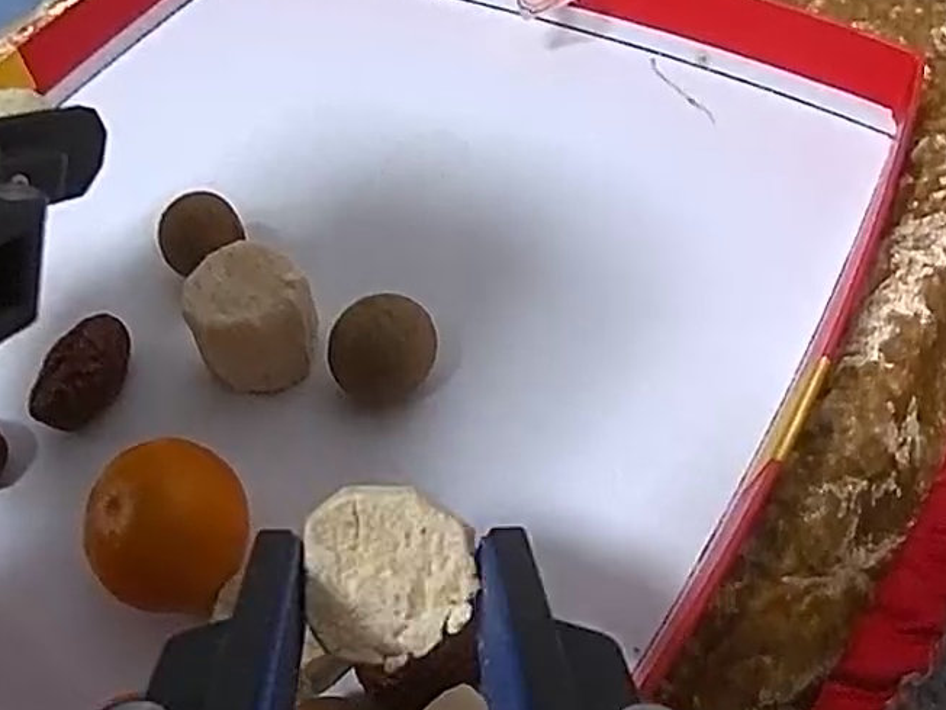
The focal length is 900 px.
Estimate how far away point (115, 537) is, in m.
0.16
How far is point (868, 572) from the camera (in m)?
0.15
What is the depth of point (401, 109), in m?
0.26
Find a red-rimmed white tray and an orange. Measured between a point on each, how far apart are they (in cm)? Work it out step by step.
Red-rimmed white tray: at (630, 199), depth: about 22.0 cm
Orange: at (163, 533), depth: about 15.7 cm
Difference across the image: about 12.5 cm
Depth difference = 22.0 - 15.7 = 6.3 cm
Straight-line distance = sqrt(difference across the image^2 + depth difference^2) = sqrt(12.5^2 + 6.3^2) = 14.0 cm
